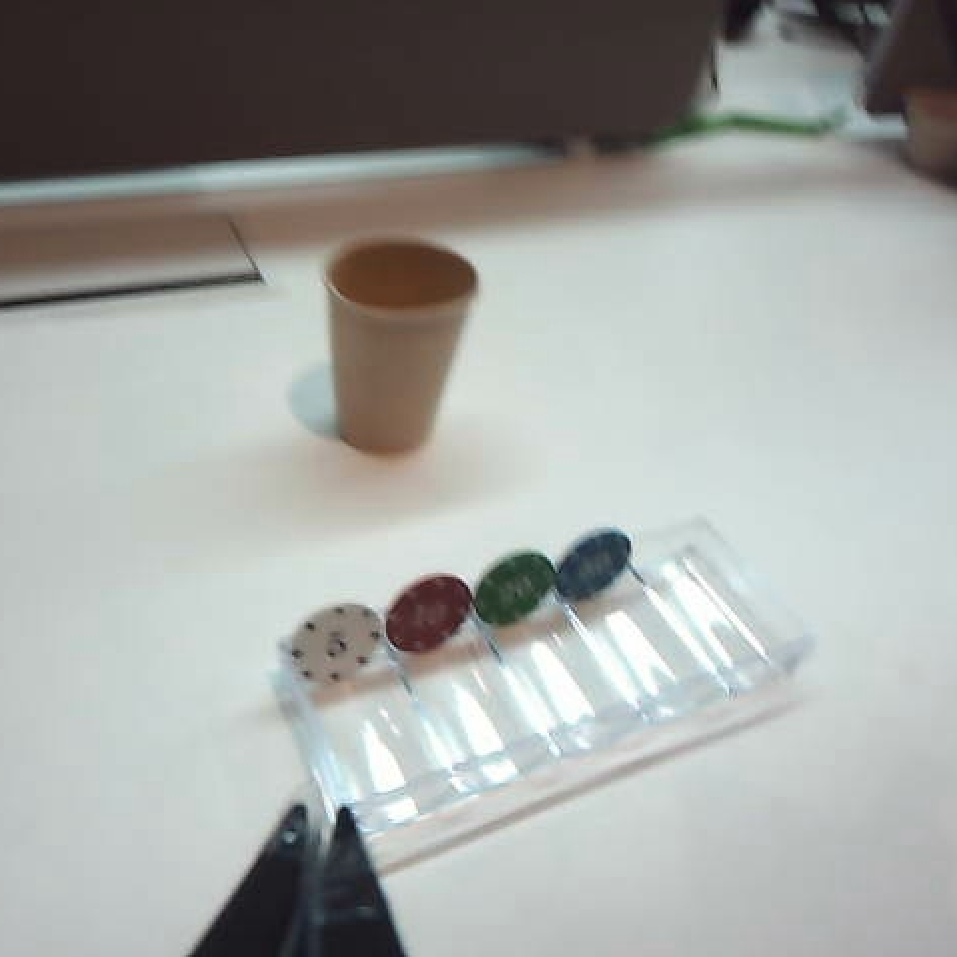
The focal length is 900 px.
(1) what sideways move puts the gripper in line with the rack at [548, 688]? Use a full sentence.
Solution: Taken left-right from the claw, the rack at [548, 688] is located 6.5 cm right.
(2) If we only count the gripper's forward direction, how far is the cup at [398, 344] from the fingertips? Use a full sentence.
Solution: The approach-axis offset between the TCP and the cup at [398, 344] is 32.4 cm.
(3) Determine whether the blue chip at [592, 564] is within 40 cm of the end-effector fingertips.
Solution: Yes.
(4) Side offset from my fingertips to the cup at [398, 344]? Use a full sentence.
Solution: With respect to the gripper tips, the lateral displacement of the cup at [398, 344] is 0.3 cm right.
